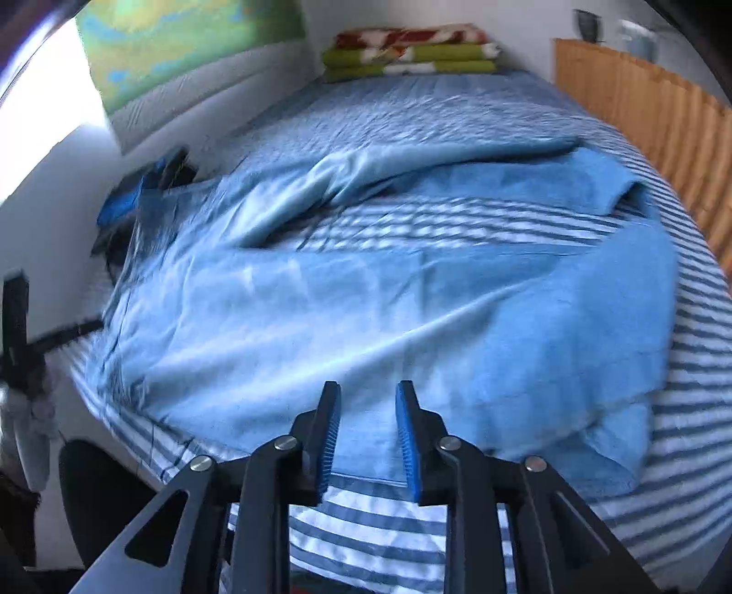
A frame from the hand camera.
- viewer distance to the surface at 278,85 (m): 1.07
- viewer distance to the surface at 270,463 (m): 0.07
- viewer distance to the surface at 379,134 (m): 0.49
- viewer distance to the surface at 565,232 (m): 0.26
